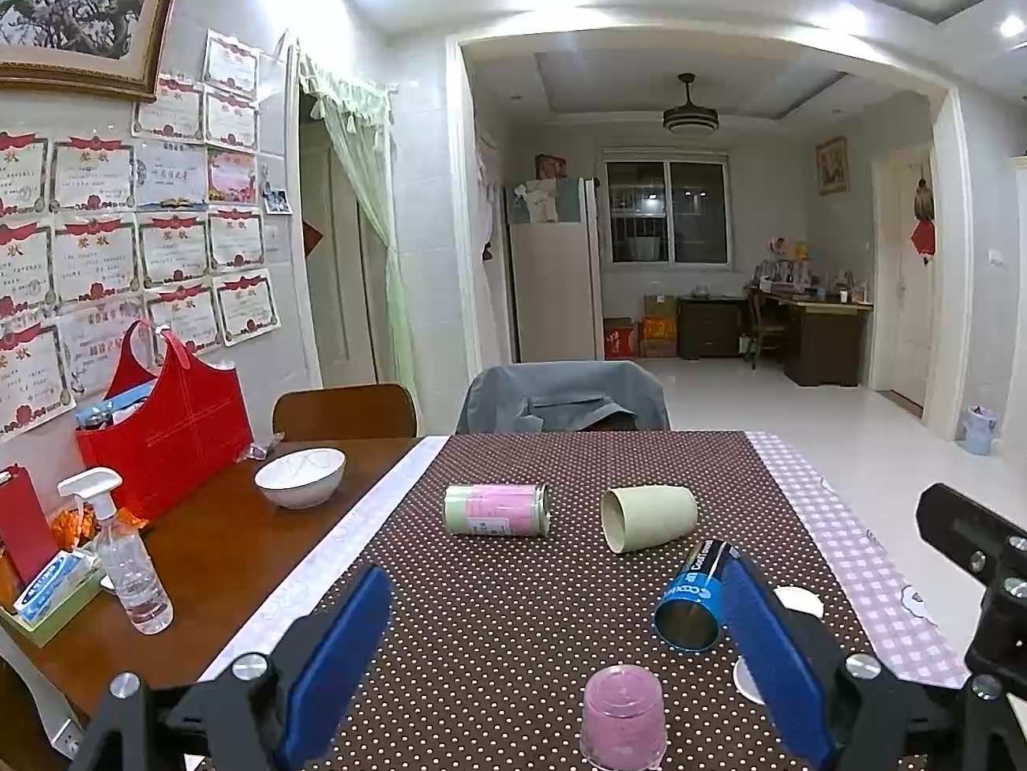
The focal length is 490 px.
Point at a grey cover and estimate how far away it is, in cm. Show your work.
Pixel: (541, 395)
Opposite edges: (466, 399), (663, 394)
Span in the image = sqrt((663 - 466)^2 + (399 - 394)^2) = 197 px
Actual span ≈ 49.1 cm
Depth = focal length * actual span / span in the image = 490 * 49.1 / 197 = 122.1 cm
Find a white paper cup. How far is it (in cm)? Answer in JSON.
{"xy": [638, 516], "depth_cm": 54.9}
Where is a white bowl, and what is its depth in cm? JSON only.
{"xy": [301, 480], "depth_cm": 76.5}
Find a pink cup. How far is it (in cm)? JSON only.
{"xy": [625, 726], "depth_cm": 28.5}
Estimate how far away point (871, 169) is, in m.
2.998
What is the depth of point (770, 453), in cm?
82.1
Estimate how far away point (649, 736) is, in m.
0.292
